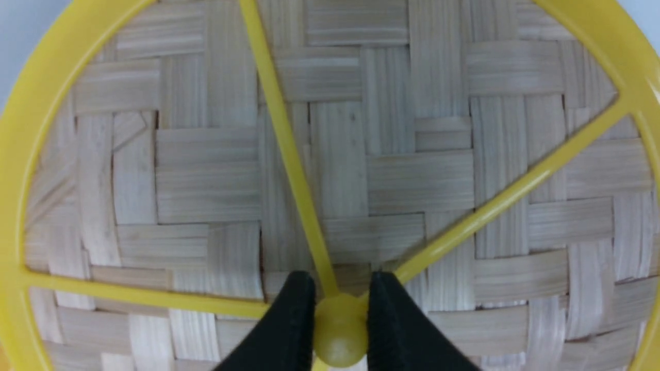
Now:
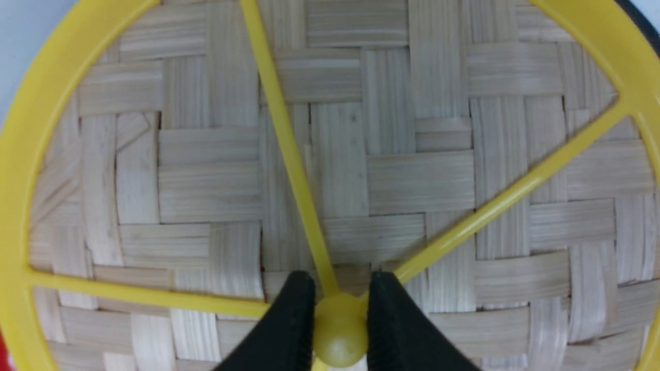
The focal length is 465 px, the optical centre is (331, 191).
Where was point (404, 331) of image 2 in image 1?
on the gripper
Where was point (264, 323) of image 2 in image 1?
on the gripper
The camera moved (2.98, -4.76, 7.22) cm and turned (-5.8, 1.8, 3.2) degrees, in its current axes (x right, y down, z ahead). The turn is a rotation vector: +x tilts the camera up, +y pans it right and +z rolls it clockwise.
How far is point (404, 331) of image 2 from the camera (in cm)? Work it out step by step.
In image 1: it moves with the camera, so can't triangulate
Depth by eye ≈ 8.6 cm
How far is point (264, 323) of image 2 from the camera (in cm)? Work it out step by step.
In image 1: it moves with the camera, so can't triangulate
Depth by eye ≈ 8.9 cm
